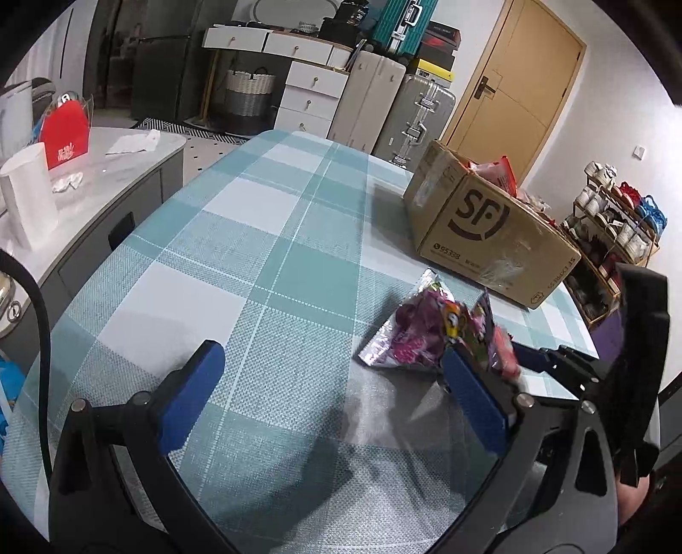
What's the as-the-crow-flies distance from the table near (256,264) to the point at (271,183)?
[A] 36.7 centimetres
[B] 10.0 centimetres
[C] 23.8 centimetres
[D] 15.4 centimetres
[D] 15.4 centimetres
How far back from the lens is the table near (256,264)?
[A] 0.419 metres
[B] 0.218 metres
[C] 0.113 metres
[B] 0.218 metres
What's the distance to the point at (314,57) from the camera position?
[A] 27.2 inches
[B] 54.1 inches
[B] 54.1 inches
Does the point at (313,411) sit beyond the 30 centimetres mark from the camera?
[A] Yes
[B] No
[B] No
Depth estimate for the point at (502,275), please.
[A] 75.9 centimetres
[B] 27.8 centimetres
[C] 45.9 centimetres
[B] 27.8 centimetres
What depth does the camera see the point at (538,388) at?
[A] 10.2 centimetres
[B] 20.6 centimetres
[B] 20.6 centimetres
